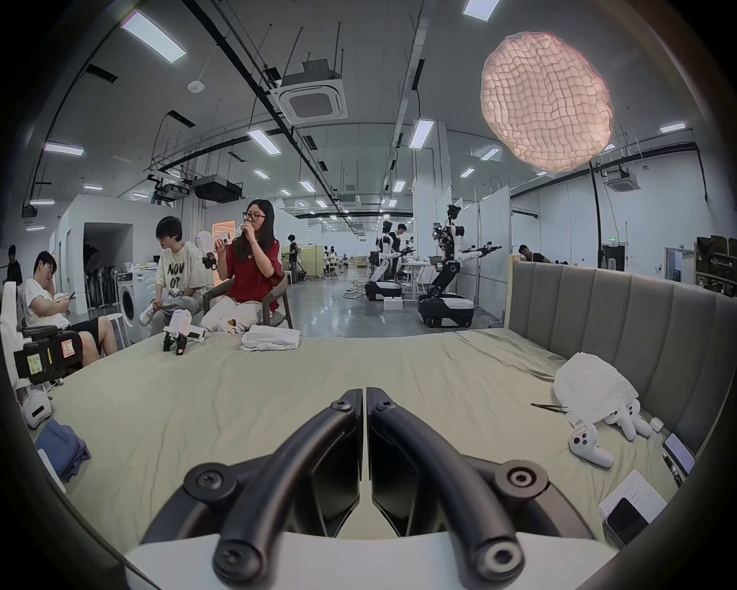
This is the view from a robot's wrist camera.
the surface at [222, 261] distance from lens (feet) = 3.7
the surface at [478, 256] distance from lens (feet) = 7.6
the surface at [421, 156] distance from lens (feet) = 17.4
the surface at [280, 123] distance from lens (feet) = 10.1
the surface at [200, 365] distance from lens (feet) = 2.0
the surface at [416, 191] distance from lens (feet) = 18.2
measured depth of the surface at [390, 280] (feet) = 14.2
